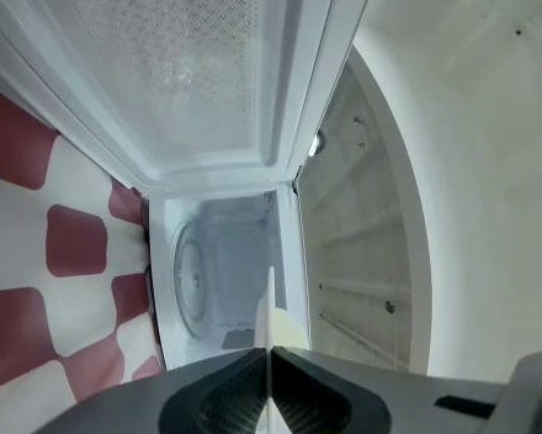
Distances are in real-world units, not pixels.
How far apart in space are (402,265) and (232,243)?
131.34 inches

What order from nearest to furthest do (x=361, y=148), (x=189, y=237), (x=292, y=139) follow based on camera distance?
1. (x=292, y=139)
2. (x=189, y=237)
3. (x=361, y=148)

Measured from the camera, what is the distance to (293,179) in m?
0.282

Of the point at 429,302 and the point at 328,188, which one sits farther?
the point at 328,188

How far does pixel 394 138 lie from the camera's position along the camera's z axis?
4.514ft

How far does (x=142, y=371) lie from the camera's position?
0.174m

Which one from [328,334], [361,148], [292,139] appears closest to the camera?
[292,139]

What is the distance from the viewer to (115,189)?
209 mm

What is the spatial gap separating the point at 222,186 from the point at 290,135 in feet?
0.427

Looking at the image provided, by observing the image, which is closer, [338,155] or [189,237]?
[189,237]

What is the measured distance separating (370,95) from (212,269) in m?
2.039

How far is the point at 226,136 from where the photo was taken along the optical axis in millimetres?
196

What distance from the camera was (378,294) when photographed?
10.722 ft

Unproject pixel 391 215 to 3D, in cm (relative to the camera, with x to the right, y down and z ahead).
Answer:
(211.1, -9.8, 302.6)

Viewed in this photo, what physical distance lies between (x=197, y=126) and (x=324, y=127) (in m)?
5.702

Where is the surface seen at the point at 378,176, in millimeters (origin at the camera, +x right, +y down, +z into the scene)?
(1992, -800, 3277)

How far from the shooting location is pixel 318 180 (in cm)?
584.8

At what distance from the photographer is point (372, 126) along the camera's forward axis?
10.449ft

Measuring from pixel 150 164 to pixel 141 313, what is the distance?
0.214 metres

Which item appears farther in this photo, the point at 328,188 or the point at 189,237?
the point at 328,188

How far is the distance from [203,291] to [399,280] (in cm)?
346.8

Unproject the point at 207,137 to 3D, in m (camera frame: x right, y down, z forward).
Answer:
(-0.067, -0.087, 0.193)

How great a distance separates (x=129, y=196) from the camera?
24.3 centimetres
